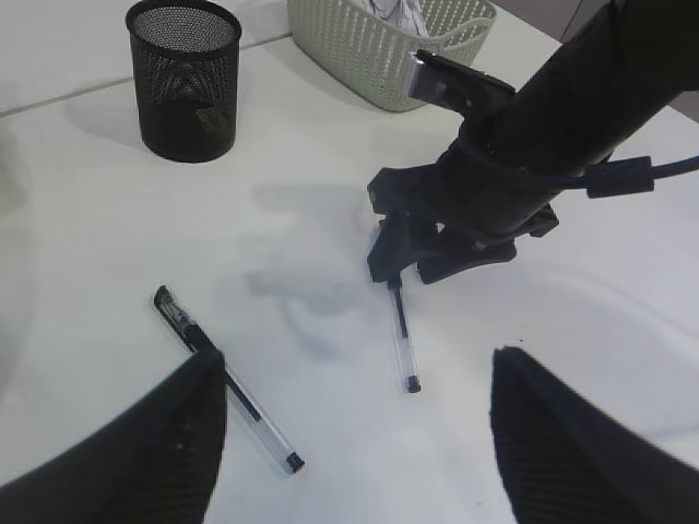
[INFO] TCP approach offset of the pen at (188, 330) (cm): 20
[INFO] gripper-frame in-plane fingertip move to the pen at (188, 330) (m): left 0.11 and down 0.10
